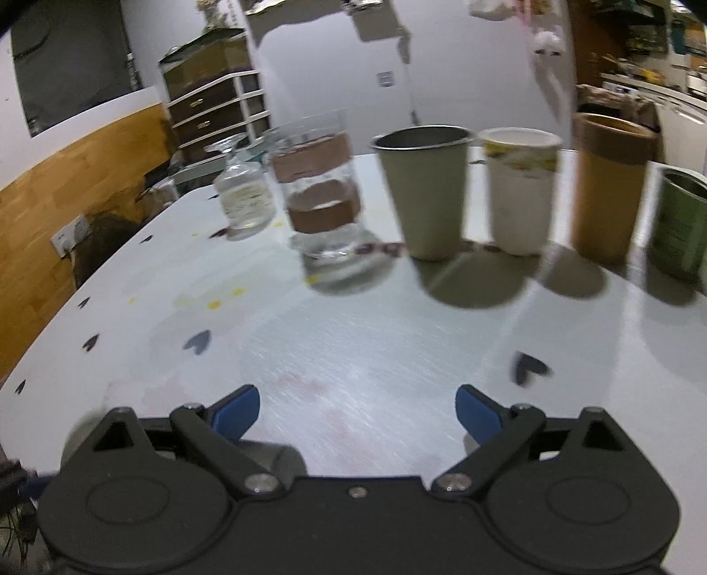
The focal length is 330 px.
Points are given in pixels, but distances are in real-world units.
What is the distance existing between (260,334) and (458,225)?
18.1cm

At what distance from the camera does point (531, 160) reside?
0.192 meters

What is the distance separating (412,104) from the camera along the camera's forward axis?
0.980 meters

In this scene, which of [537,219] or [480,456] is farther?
[537,219]

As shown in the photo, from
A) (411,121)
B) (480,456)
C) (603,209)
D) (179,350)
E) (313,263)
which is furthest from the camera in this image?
(411,121)

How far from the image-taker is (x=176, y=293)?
328 millimetres

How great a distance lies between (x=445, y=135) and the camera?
24.4cm

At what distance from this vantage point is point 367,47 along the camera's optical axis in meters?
0.865

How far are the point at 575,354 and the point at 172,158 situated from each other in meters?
1.530

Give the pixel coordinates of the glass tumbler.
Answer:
[327, 208]

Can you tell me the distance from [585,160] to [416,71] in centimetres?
97.7

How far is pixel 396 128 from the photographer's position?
1054 millimetres

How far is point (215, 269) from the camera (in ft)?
1.139

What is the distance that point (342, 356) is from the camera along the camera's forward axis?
21.5 centimetres

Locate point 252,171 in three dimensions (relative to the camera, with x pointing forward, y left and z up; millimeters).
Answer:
(394, 145, 179)

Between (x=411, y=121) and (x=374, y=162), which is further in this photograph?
(x=411, y=121)

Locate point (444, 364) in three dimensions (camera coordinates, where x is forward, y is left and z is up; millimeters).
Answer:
(194, -50, -35)

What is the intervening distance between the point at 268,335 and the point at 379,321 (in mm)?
86
